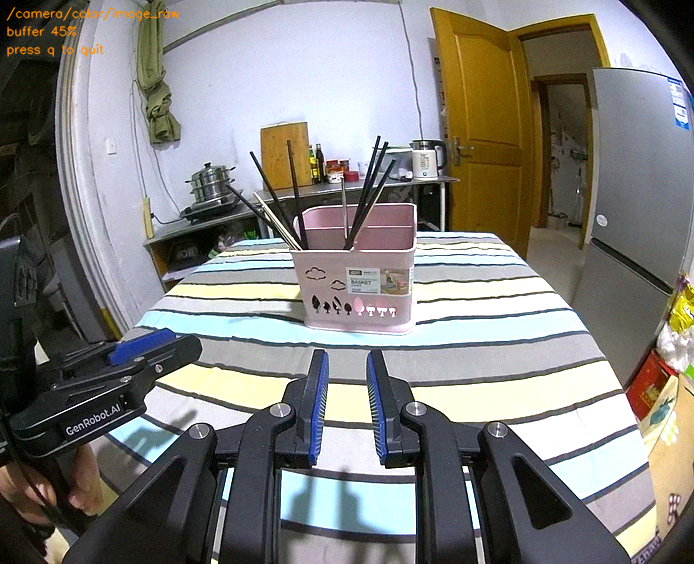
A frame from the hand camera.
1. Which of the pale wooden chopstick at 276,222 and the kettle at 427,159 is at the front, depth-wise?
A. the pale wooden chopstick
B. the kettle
A
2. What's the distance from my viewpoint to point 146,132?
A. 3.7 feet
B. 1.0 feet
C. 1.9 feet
A
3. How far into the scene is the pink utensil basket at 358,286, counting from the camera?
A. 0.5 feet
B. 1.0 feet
B
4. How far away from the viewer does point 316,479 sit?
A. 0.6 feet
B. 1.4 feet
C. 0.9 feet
A
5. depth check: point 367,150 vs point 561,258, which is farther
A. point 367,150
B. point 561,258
B
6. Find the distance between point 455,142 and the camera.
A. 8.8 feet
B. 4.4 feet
B
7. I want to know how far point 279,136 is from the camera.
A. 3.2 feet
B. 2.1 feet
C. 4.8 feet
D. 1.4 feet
C
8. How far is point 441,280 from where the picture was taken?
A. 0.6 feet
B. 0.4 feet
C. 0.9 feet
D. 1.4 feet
D
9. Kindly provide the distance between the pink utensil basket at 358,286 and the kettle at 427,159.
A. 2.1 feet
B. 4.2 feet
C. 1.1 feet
B
